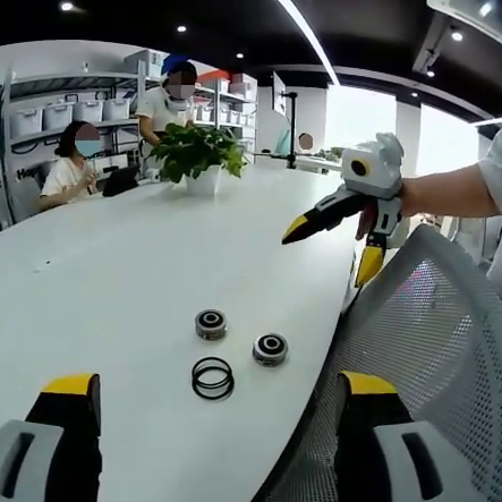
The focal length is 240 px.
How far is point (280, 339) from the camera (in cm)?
27.9
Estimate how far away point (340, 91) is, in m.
3.713
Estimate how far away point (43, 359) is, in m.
0.240
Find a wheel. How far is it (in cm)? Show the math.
Position in the image: (211, 322)
Edges: (195, 325), (226, 325)
Span in the image = 226 - 195 = 31 px
Real span ~ 3.9 cm
Depth = focal length * real span / span in the image = 240 * 3.9 / 31 = 30.2 cm
